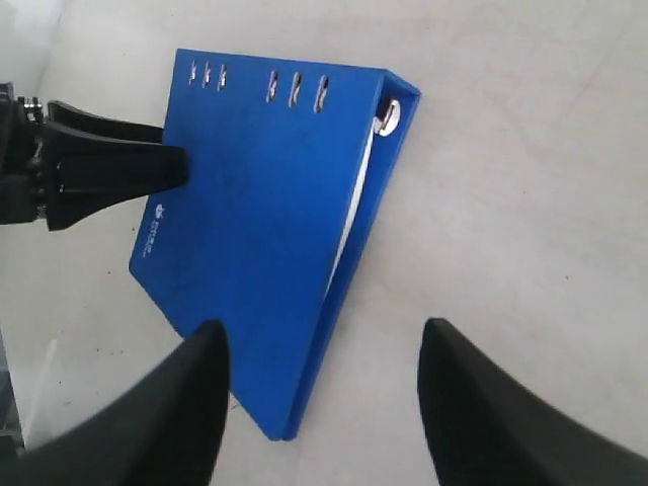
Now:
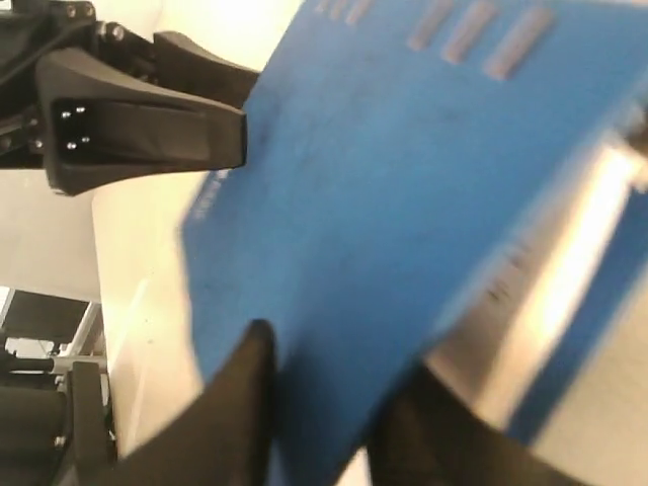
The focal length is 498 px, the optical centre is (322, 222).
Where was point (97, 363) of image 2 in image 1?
[11, 437]
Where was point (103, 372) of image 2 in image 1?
[19, 445]
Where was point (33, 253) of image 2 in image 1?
out of view
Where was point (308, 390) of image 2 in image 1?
moved
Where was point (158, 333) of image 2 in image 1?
[73, 392]
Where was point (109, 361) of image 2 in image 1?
[24, 431]
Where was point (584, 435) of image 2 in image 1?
hidden
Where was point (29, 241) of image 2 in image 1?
out of view
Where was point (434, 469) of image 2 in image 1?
on the gripper
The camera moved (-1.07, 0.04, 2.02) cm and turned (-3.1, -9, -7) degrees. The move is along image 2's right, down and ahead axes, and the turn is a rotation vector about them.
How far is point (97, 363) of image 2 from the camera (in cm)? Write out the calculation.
Match in image 1: (11, 437)
Lens distortion: small
With the camera's turn undone = (11, 437) rotated by (3.1, 9, 7) degrees = (96, 359)
Disparity in y = 359 - 363 = -4 px, too small to triangulate
Estimated depth: about 46.4 cm
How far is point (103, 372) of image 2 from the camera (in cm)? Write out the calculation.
Match in image 1: (19, 445)
Lens distortion: small
With the camera's turn undone = (19, 445) rotated by (3.1, 9, 7) degrees = (102, 367)
Disparity in y = 367 - 372 = -5 px, too small to triangulate
Estimated depth: about 46.2 cm
